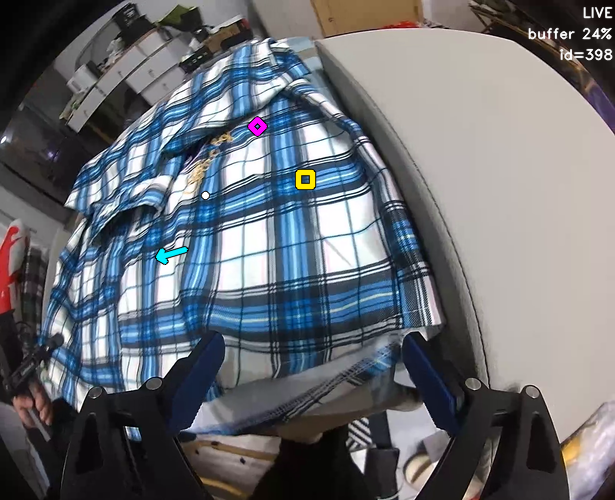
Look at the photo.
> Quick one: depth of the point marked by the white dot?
22.7 centimeters
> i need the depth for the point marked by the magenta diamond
24.7 centimeters
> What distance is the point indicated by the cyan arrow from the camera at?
21.7 centimeters
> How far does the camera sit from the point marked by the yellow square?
19.8 centimeters
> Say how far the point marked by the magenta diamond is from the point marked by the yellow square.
12.4 centimeters
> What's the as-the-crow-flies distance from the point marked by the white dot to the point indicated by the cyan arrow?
8.6 centimeters
